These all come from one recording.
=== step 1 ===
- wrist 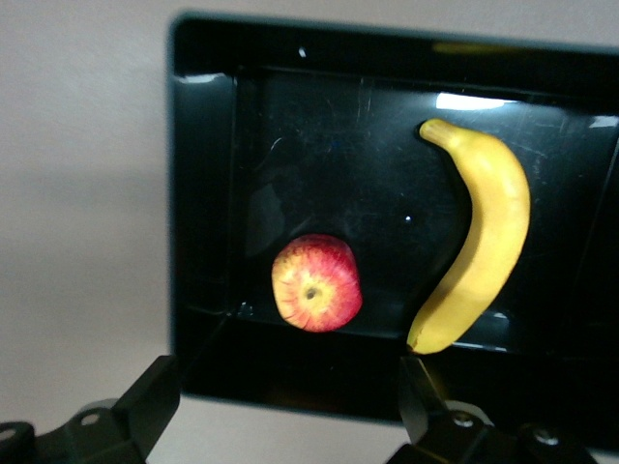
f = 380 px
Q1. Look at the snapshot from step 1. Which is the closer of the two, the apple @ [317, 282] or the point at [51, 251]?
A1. the apple @ [317, 282]

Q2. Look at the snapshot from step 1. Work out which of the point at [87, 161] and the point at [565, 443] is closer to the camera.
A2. the point at [565, 443]

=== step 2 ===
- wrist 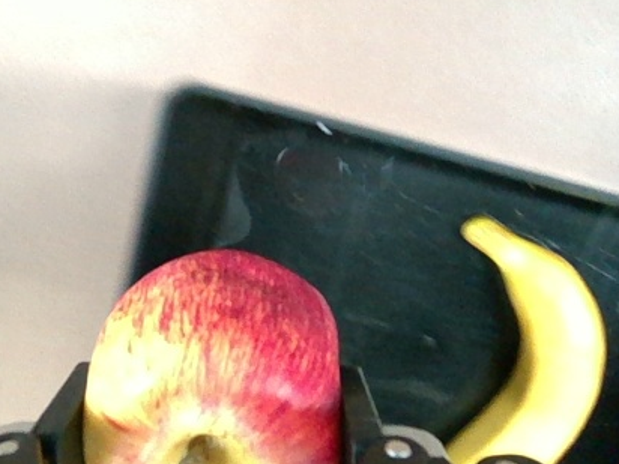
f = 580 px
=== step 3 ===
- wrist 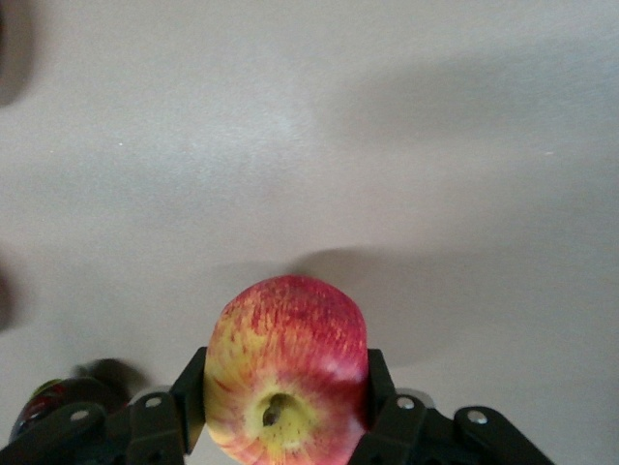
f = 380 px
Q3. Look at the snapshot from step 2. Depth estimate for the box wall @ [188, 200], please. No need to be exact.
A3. 12 in

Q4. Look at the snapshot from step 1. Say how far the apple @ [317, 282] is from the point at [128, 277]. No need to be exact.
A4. 8 in

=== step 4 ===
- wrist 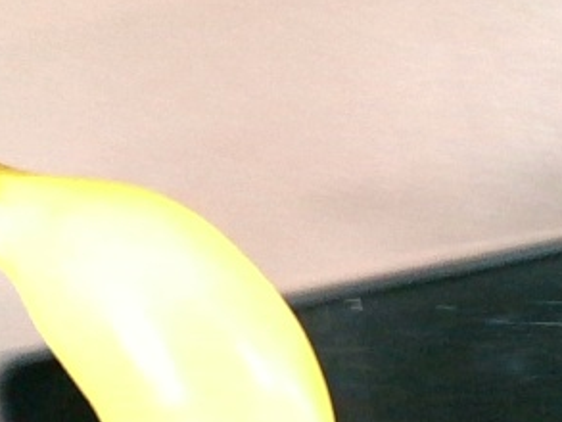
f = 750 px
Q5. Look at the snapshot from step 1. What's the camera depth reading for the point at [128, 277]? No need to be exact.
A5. 14 in

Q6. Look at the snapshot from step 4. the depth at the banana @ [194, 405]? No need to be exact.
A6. 5 in

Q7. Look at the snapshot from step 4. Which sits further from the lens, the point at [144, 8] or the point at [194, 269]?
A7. the point at [144, 8]

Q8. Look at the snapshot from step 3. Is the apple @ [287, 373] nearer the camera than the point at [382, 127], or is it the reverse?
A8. the apple @ [287, 373]

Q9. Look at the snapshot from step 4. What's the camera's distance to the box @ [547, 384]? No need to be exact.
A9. 14 in

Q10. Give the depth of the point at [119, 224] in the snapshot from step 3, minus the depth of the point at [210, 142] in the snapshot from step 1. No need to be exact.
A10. -2 in

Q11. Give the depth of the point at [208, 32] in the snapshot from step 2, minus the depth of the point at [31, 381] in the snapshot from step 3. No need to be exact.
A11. 3 in

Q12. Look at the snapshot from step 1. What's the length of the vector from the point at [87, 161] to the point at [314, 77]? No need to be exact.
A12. 8 in

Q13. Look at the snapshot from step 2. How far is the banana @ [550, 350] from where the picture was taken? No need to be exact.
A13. 12 in

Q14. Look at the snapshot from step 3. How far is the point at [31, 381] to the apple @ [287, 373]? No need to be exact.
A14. 9 in

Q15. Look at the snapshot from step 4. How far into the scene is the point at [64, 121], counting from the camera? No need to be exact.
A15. 14 in

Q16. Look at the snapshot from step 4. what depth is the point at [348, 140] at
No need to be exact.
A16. 14 in

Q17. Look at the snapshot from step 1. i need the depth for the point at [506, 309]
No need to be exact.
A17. 13 in

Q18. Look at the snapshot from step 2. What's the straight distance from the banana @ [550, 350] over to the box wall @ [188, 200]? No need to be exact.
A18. 8 in

